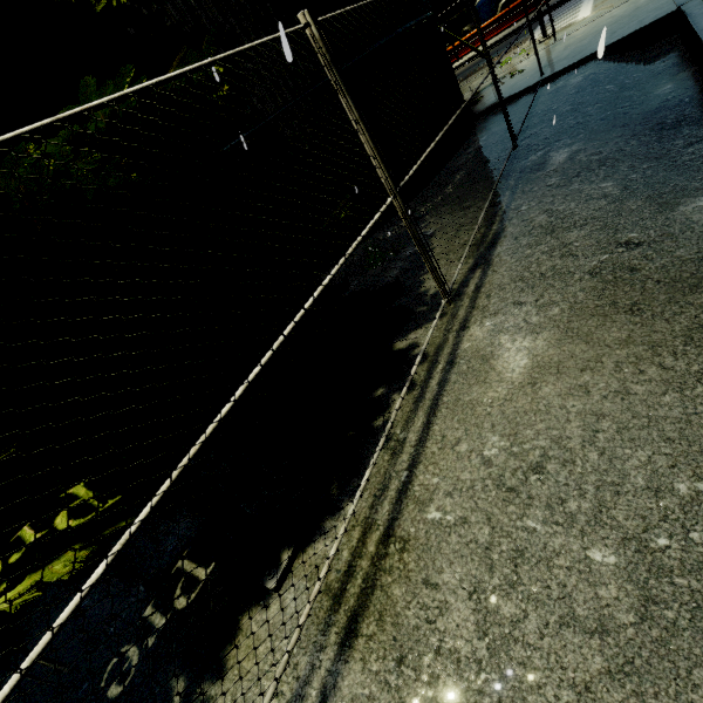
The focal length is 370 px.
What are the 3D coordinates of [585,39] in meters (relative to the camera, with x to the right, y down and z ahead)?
(6.98, -9.30, 10.96)

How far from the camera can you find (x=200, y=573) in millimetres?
3529

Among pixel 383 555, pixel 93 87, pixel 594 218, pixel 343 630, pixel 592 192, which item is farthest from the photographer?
pixel 592 192

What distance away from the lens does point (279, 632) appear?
8.83ft

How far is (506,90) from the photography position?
37.6ft

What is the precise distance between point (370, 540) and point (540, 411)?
163 cm

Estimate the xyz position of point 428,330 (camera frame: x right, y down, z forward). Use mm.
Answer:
(921, -246, 4448)

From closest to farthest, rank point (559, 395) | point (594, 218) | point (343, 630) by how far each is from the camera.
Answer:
point (343, 630)
point (559, 395)
point (594, 218)

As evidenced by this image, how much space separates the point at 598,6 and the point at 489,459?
22170mm

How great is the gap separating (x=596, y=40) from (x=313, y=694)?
48.7 ft

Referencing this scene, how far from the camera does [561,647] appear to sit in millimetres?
2071

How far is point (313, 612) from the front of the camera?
105 inches

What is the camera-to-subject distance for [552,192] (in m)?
5.33

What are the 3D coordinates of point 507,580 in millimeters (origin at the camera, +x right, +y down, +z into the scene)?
(991, 1444, 2373)

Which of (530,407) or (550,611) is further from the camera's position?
(530,407)

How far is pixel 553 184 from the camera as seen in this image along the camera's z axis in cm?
550

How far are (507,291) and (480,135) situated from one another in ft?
25.2

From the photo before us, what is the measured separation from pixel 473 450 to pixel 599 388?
1042 mm

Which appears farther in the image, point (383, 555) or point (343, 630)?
point (383, 555)

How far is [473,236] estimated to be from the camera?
540 centimetres

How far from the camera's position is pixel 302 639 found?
8.41ft

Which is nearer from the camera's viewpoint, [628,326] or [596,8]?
[628,326]

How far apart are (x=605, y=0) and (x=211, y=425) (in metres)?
23.7
